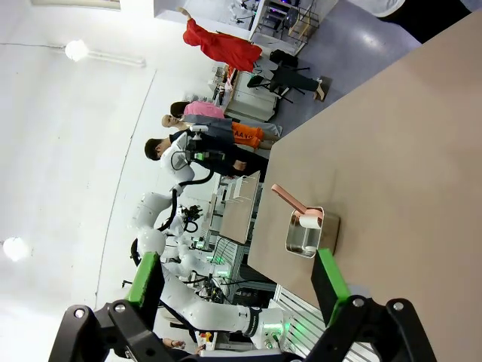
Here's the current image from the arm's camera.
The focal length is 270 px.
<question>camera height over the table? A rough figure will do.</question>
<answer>About 39 centimetres</answer>
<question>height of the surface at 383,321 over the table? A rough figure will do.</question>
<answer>About 30 centimetres</answer>
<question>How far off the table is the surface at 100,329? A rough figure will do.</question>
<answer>About 41 centimetres</answer>
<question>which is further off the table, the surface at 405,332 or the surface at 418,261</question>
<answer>The surface at 405,332</answer>
